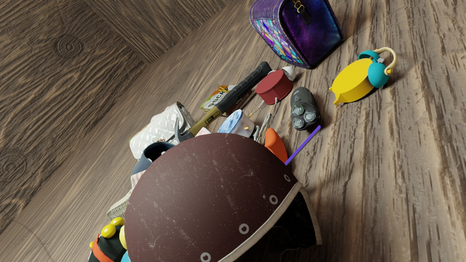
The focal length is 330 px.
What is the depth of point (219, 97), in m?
0.999
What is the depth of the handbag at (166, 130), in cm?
94.3
